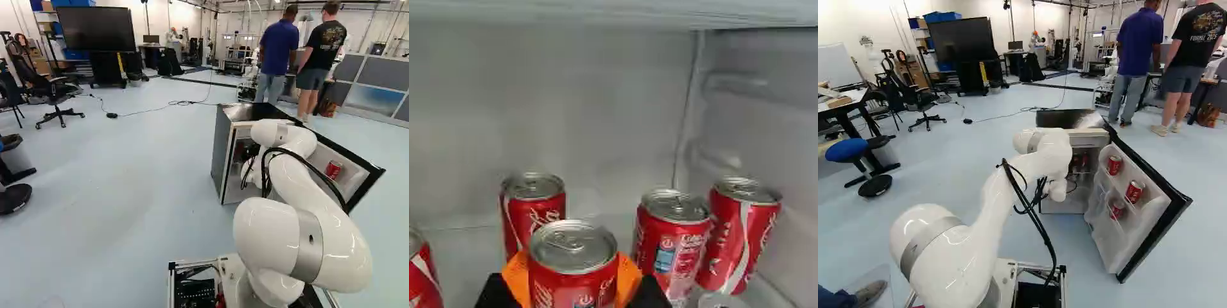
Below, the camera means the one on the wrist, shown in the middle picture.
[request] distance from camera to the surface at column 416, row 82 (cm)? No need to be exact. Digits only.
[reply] 31
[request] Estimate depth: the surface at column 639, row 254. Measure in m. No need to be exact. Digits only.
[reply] 0.23
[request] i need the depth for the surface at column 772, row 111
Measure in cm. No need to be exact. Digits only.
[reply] 31
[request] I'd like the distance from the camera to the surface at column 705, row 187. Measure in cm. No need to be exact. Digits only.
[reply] 40
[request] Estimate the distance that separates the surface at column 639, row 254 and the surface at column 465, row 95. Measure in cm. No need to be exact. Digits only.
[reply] 26
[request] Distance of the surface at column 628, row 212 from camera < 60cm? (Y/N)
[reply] Y
